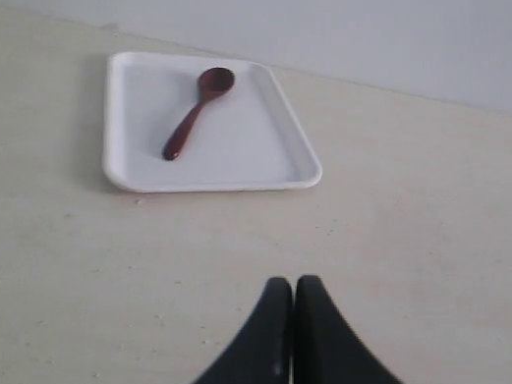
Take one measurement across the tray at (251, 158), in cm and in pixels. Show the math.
Physical size: about 19.7 cm
Edges: (104, 121), (298, 121)
Size in pixels = 298 - 104 = 194 px
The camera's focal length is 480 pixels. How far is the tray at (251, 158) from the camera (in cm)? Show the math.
Distance = focal length * physical size / size in pixels = 480 * 19.7 / 194 = 48.7 cm
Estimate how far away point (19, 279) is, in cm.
31.2
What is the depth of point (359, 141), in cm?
54.8
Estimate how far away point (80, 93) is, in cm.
50.3
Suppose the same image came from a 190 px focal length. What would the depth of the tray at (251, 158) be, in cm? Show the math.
Distance = focal length * physical size / size in pixels = 190 * 19.7 / 194 = 19.3 cm
